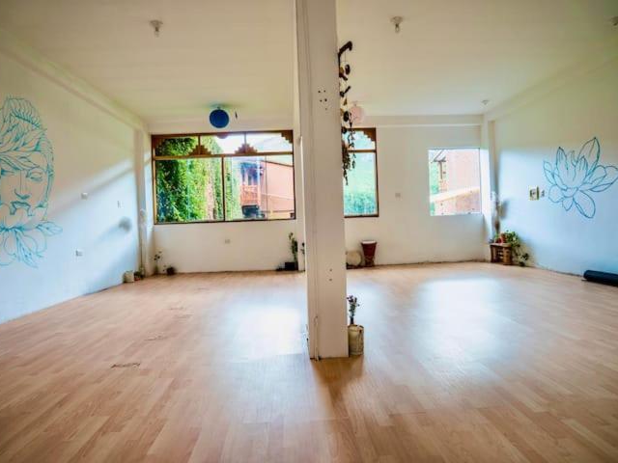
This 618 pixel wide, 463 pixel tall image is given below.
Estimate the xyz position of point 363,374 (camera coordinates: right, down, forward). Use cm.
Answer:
(37, 98, 253)

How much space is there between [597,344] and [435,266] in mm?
4839

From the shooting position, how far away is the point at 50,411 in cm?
211

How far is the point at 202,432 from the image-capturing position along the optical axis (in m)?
1.86

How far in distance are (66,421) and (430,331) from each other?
285cm

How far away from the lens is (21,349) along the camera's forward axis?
10.6 ft

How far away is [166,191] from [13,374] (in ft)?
19.5

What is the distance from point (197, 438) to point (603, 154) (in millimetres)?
6554

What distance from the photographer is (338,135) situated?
9.31ft

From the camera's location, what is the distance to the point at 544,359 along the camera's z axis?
2691 millimetres

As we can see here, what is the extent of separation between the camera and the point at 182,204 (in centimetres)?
816

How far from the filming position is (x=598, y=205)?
5686mm

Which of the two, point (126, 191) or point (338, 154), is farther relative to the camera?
point (126, 191)

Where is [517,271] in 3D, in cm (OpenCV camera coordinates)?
(377, 72, 676)

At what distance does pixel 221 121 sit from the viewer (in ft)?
23.6

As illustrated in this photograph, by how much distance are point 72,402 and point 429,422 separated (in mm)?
2078

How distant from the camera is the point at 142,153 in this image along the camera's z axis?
7.77 metres

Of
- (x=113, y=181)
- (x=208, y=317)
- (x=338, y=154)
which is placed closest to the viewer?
(x=338, y=154)

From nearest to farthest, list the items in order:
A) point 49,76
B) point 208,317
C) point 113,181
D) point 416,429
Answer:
point 416,429
point 208,317
point 49,76
point 113,181

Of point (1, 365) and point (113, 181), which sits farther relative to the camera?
point (113, 181)

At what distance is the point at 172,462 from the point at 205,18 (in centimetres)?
426

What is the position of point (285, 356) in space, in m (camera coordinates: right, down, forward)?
(-0.19, 0.99, 2.93)

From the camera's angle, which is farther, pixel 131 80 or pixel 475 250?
pixel 475 250
